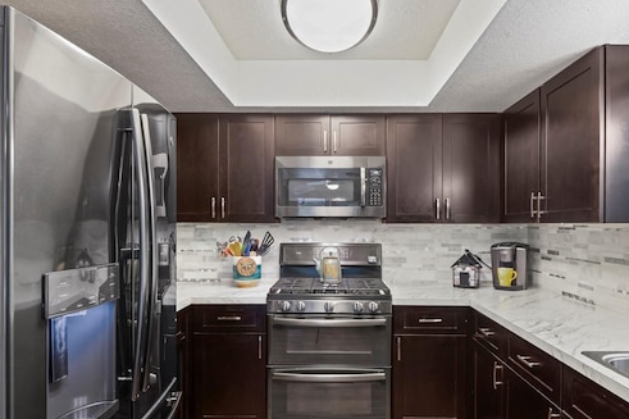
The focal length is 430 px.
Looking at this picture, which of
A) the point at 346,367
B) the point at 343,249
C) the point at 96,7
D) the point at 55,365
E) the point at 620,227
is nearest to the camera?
the point at 55,365

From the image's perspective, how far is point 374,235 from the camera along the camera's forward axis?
332 cm

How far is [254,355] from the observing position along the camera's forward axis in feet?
8.95

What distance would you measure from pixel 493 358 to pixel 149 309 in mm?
1798

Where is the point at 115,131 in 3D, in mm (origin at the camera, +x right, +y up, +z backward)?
(-527, 207, -1189)

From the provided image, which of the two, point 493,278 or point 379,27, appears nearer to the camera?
point 379,27

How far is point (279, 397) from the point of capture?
8.69ft

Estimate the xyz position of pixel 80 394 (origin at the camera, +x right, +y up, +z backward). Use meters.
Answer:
(-0.57, -0.45, -1.08)

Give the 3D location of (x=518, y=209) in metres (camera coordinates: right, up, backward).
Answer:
(1.31, 0.00, -2.71)

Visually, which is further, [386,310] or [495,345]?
[386,310]

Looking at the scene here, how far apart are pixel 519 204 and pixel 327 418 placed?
180 cm

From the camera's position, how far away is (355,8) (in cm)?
167

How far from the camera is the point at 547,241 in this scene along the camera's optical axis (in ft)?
9.49

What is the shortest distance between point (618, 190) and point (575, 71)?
0.60 metres

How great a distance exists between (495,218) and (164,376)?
242 cm

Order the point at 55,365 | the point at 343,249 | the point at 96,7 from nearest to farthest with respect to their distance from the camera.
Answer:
1. the point at 55,365
2. the point at 96,7
3. the point at 343,249

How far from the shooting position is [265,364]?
2.71m

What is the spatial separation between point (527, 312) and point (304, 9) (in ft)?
5.97

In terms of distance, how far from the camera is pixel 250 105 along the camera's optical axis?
2965 mm

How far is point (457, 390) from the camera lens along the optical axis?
2.65 metres

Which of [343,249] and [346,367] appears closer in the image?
[346,367]

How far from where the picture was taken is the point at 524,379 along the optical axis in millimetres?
1868

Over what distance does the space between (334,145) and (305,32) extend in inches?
54.0
